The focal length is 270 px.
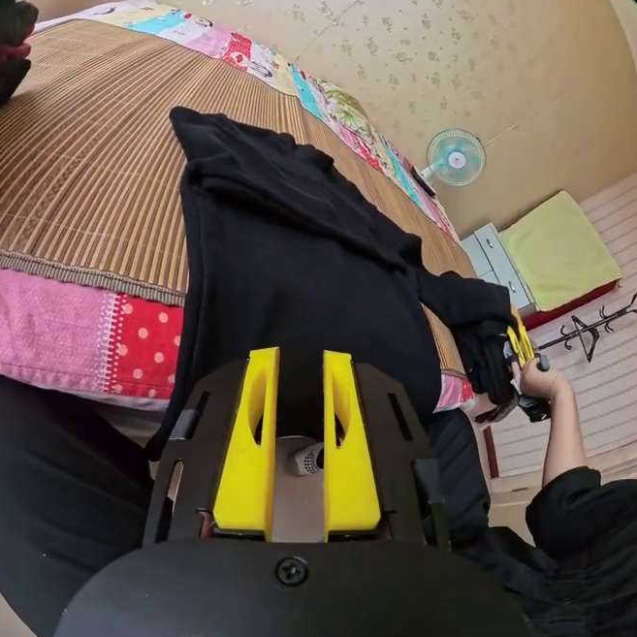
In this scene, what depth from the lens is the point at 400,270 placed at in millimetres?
578

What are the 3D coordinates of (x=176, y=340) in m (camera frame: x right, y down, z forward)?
(-0.124, 0.017, 0.221)

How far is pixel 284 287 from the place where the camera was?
1.001 feet

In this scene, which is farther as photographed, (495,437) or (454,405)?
(495,437)

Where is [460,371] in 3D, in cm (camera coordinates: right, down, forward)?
(38.8, 13.5, 68.3)

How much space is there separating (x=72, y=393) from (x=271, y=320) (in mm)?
203

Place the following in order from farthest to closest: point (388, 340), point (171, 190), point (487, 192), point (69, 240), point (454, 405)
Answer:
point (487, 192), point (454, 405), point (388, 340), point (171, 190), point (69, 240)

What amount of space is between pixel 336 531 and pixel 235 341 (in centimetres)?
21.0

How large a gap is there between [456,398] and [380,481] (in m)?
0.676

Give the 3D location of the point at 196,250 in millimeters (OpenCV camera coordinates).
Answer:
(-114, -67, 242)

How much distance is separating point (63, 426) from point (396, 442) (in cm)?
24.2

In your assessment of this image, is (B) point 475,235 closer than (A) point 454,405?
No

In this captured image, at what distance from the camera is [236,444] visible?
73 millimetres

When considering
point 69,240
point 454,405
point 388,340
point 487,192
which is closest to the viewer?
point 69,240

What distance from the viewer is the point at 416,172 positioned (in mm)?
1695

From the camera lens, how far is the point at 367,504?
0.196ft

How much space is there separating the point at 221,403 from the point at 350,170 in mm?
881

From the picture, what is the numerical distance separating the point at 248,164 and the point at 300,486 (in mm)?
1073

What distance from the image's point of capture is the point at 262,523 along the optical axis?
0.053 metres

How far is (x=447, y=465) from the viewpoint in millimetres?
492

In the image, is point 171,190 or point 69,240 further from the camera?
point 171,190

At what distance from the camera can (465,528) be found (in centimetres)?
36.7

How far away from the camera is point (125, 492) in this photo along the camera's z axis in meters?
0.155
